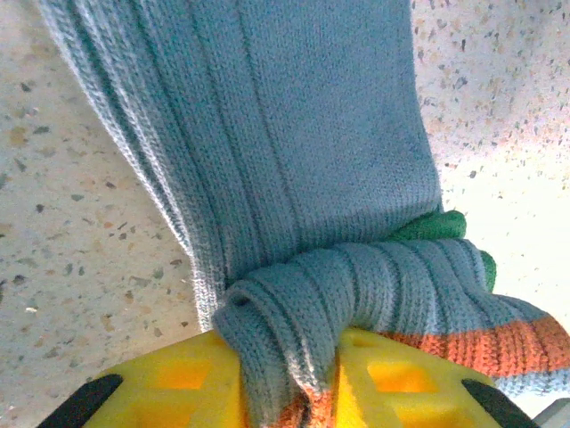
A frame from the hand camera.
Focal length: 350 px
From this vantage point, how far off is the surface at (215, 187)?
8 cm from the camera.
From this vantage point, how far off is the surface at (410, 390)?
7 cm from the camera.
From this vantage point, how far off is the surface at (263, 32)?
8 cm from the camera.
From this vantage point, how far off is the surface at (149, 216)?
8 cm from the camera.
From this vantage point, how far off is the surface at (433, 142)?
12 cm from the camera.
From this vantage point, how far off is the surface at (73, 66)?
7 cm from the camera.
